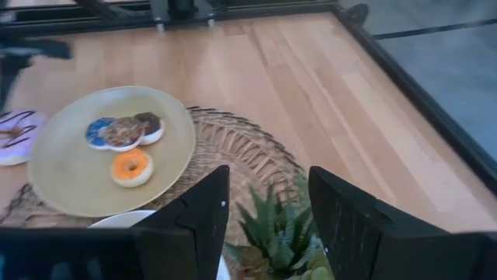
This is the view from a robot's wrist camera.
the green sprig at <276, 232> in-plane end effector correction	Right by 1 cm, down by 9 cm
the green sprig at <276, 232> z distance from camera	21 cm
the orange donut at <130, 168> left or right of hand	Left
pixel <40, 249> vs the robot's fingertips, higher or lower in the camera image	Lower
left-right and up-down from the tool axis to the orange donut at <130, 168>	Left by 16 cm, down by 9 cm
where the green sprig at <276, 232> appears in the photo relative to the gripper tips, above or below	Below
